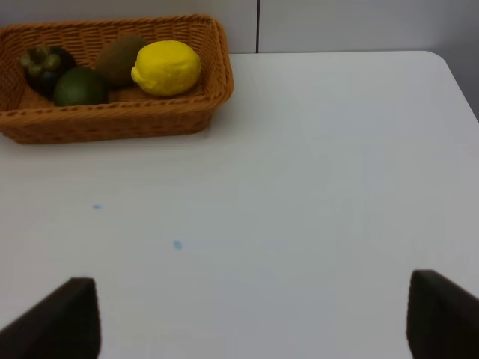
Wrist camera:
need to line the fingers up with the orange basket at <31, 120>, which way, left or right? left
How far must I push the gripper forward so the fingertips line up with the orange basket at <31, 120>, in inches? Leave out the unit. 14.1
